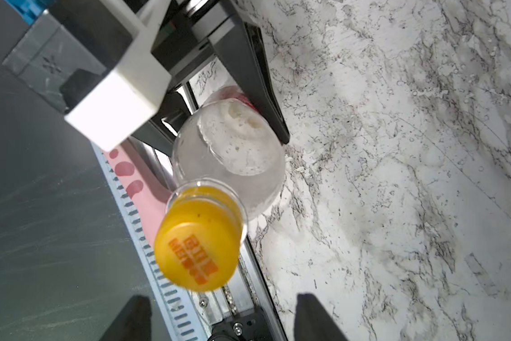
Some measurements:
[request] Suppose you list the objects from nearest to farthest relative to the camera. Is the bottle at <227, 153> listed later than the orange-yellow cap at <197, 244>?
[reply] yes
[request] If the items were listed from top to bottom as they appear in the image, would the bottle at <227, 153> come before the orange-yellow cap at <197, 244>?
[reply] yes
